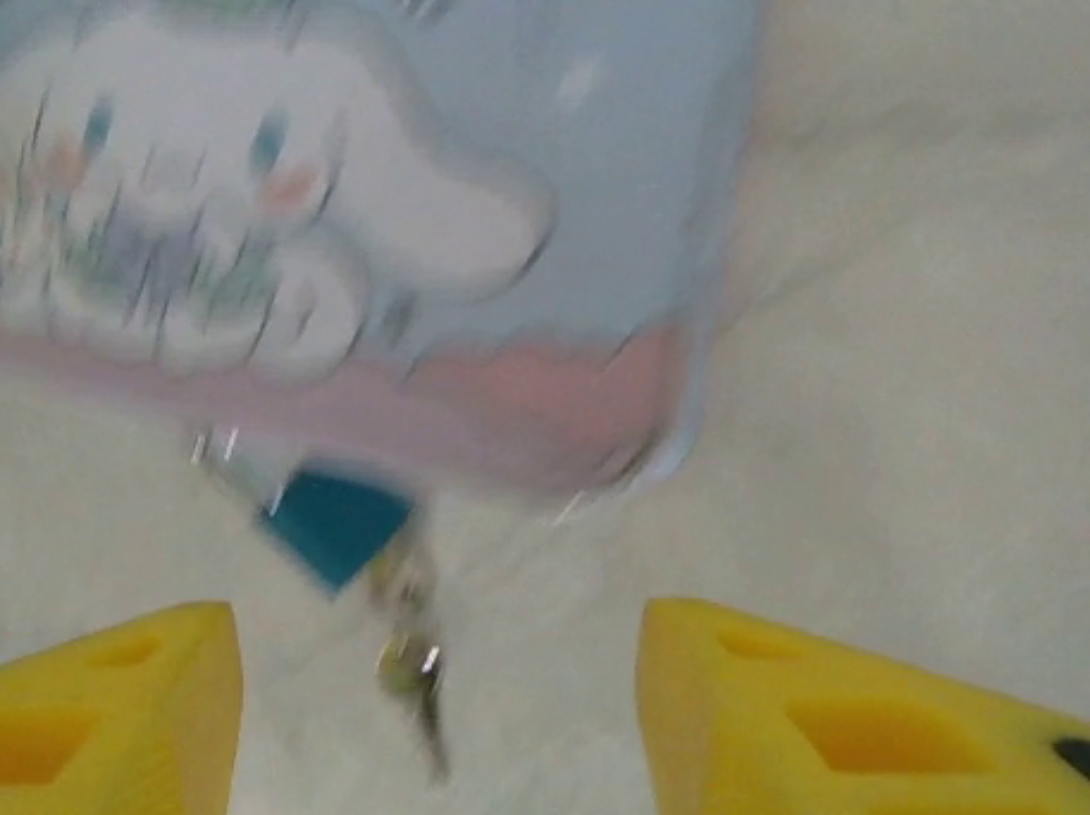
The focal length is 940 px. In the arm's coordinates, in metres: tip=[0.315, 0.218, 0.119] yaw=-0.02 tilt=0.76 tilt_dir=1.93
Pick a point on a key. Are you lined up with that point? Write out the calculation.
Key: pixel (413, 661)
Where the gripper would land if it went straight down: (608, 580)
Error right in the image ≈ -0.044 m
Error up in the image ≈ -0.018 m
Image right, in the arm's axes = (cos(yaw), sin(yaw)) = (cos(-0.02), sin(-0.02)) = (1.000, -0.020)
Image up, in the arm's axes = (-sin(yaw), cos(yaw)) = (0.020, 1.000)
Move = error right × image right + error up × image up = -0.044 × (1.000, -0.020) + (-0.018) × (0.020, 1.000) = (-0.044, -0.017) m
Goal = tip + move = (0.315, 0.218) + (-0.044, -0.017) = (0.271, 0.201) m
Length of the move = √((-0.044)² + (-0.017)²) = 0.047 m
Lined up (within 0.02 m)? 0.047 ≥ 0.02, so no
